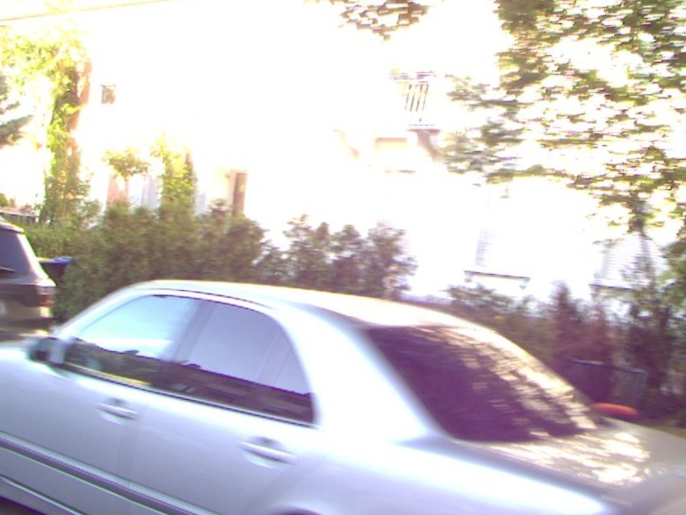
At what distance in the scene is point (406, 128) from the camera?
17.1 metres

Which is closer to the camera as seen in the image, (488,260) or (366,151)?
(488,260)

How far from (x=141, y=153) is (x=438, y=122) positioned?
32.0ft

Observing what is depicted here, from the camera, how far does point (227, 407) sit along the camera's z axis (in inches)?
210

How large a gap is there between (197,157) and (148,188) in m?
2.57

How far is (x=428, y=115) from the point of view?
16.8m

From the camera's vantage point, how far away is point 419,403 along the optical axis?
316 cm

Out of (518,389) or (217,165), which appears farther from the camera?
(217,165)

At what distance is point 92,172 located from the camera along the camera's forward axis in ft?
67.7

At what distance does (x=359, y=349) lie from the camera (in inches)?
129

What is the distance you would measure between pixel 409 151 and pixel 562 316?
918 cm

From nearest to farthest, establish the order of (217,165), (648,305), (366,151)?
(648,305) → (366,151) → (217,165)

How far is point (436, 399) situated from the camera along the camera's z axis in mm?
3231

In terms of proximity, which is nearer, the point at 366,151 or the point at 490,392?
the point at 490,392

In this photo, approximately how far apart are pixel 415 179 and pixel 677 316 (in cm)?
687

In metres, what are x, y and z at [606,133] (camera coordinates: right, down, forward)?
(3.02, -1.35, 9.40)

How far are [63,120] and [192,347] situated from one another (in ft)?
76.7

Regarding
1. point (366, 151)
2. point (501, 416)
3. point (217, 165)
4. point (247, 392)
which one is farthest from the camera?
point (217, 165)

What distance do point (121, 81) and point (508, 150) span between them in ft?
57.5

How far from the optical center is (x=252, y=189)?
21.1 m

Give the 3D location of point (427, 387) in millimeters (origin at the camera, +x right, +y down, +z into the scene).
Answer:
(340, 496, 3277)

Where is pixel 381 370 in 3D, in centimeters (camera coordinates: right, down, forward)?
(15, 42, 319)

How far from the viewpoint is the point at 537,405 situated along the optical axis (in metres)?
3.27
